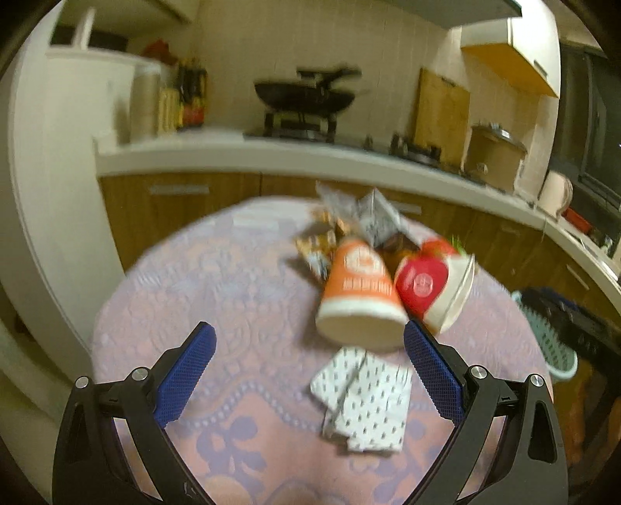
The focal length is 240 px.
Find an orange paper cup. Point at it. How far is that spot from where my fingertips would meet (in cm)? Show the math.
Where the fingertips would meet: at (309, 319), depth ≈ 13.1 cm
Orange paper cup: at (359, 291), depth ≈ 19.9 cm
Ahead = object depth − fingertip depth = 19.9 − 13.1 = 6.8 cm
Right of the fingertips ≈ 4.2 cm
Down from the fingertips ≈ -0.6 cm
Straight-line distance = √(ahead² + right² + down²) = √(6.8² + 4.2² + (-0.6)²) = 8.0 cm
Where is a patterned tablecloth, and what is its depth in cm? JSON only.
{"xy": [217, 280], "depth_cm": 25.3}
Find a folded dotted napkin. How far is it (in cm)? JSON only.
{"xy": [365, 396], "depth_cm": 16.1}
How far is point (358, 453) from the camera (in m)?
0.129
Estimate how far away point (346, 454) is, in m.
0.129
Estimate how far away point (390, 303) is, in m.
0.195
